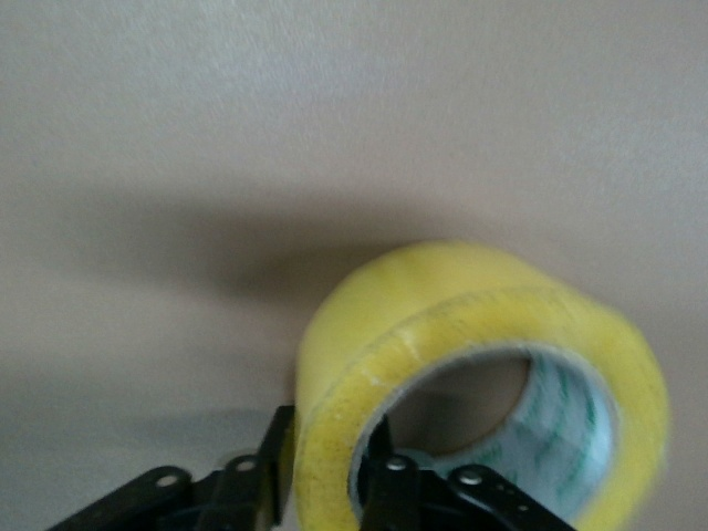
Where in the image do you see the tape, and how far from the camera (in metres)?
(464, 309), 0.109 metres

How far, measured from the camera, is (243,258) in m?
0.134

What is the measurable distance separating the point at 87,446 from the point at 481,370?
14.2cm

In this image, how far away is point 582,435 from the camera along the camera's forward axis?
0.468ft

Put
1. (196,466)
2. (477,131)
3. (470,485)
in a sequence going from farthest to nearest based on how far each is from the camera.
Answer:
(196,466) → (477,131) → (470,485)

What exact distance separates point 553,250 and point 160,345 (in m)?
0.136

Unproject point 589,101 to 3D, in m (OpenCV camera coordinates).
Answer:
(0.073, -0.053, 0.134)

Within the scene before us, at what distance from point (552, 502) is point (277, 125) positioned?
0.151 metres

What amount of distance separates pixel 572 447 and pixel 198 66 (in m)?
0.167

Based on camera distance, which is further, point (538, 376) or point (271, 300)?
point (538, 376)

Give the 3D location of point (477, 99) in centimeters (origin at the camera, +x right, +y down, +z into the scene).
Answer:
(3.6, -5.2, 12.9)

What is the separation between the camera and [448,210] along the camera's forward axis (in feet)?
0.454

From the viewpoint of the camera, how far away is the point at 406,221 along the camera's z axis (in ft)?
0.451

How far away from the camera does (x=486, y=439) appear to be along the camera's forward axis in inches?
6.71

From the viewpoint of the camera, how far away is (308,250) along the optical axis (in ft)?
0.447

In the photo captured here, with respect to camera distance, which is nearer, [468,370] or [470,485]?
[470,485]

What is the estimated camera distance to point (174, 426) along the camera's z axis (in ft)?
0.484

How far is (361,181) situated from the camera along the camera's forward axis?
13.1cm
